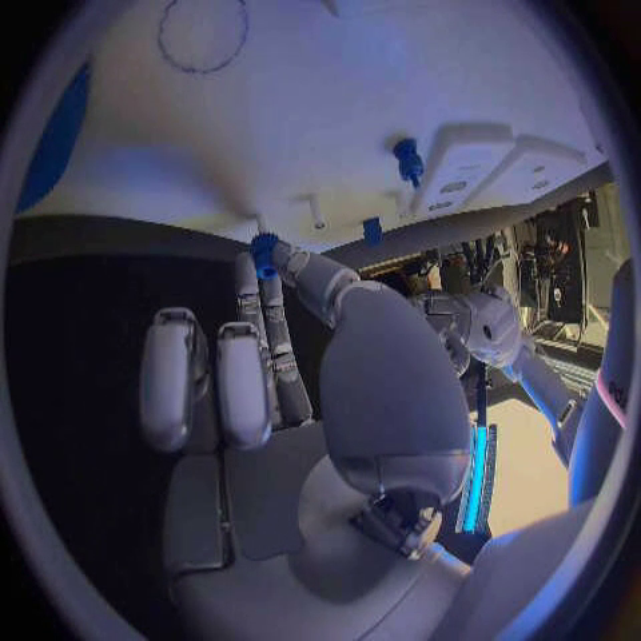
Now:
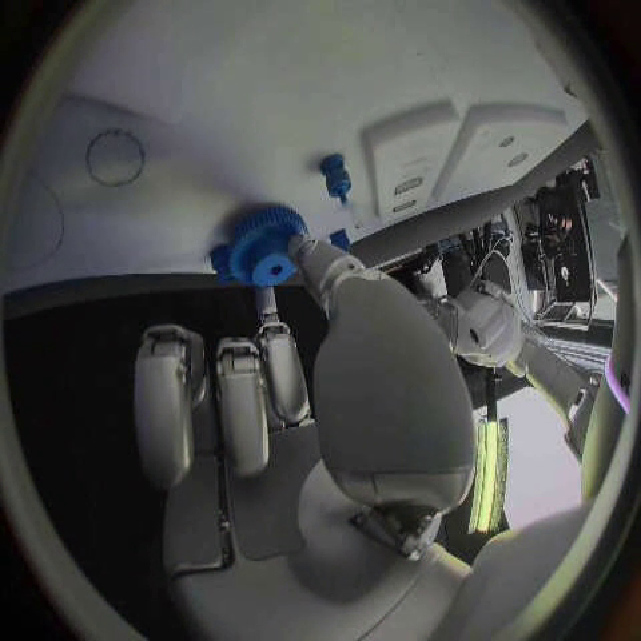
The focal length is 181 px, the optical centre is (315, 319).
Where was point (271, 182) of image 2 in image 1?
[349, 146]
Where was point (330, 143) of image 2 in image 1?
[418, 128]
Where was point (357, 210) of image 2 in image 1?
[405, 199]
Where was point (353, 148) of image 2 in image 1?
[432, 140]
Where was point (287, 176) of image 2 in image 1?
[366, 146]
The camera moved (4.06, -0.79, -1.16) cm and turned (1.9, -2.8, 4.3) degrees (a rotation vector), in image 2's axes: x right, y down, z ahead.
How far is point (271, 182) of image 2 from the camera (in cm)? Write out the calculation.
In image 1: (349, 146)
Lens distortion: too large to triangulate
Estimated depth: about 8.9 cm
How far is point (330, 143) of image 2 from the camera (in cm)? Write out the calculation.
In image 1: (418, 128)
Lens distortion: too large to triangulate
Estimated depth: about 7.2 cm
